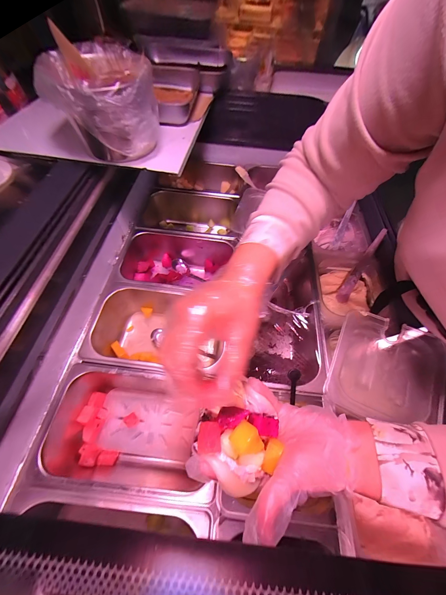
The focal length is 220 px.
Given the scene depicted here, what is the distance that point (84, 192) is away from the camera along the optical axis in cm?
39.3

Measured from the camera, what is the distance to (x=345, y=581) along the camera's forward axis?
16.5cm

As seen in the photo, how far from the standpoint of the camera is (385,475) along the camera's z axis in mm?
217

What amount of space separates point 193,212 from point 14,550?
2.207 feet

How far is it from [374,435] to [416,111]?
0.307 m

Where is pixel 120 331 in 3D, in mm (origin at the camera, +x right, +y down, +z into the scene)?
(-234, 78, 510)

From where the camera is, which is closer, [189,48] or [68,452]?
[68,452]

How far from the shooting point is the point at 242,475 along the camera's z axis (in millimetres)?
231

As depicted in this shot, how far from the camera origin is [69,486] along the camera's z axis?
0.980 feet

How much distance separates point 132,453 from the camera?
0.390 meters

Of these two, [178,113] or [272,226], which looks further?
[178,113]

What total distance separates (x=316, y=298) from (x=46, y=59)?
2.113 ft

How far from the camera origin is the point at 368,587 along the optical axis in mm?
164

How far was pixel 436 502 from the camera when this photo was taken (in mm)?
203

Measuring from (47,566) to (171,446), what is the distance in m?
0.244

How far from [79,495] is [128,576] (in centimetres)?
18.8

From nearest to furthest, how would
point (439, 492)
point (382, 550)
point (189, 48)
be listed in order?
point (439, 492) → point (382, 550) → point (189, 48)

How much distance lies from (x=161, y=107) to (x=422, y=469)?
2.105 ft

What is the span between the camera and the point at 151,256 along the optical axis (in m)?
0.587

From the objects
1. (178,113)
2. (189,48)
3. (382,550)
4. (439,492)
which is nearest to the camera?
(439,492)

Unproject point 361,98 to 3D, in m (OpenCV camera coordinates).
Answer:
(0.128, -0.184, 0.208)

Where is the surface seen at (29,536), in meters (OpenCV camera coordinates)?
(-0.149, 0.185, 0.173)

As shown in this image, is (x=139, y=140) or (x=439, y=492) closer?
(x=439, y=492)
